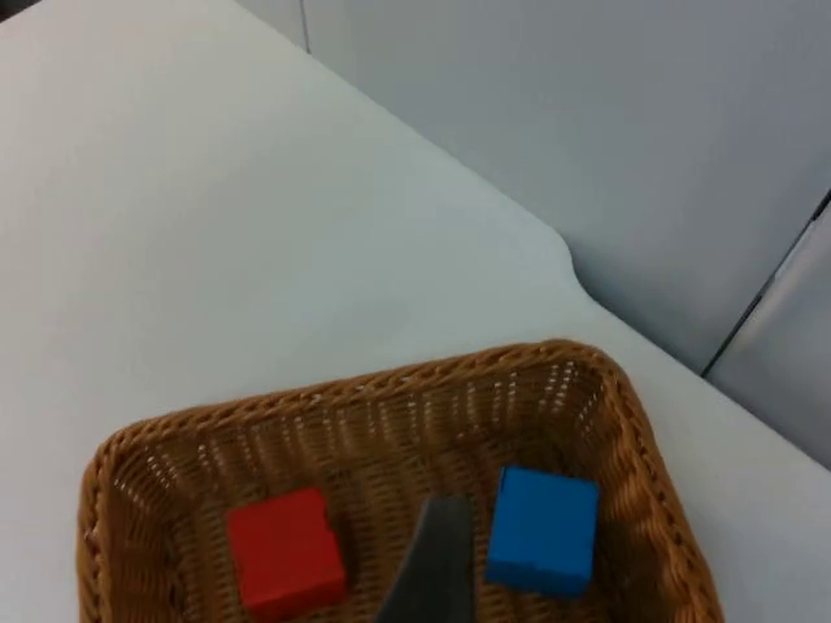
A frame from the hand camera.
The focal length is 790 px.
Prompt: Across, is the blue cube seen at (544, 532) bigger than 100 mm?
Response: no

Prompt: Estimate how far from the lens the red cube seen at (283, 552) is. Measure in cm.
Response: 38.8

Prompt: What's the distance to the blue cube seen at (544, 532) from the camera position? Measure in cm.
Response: 39.3

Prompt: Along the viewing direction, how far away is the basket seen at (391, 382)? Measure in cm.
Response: 43.1

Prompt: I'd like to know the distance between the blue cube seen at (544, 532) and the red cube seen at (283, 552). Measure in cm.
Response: 12.9

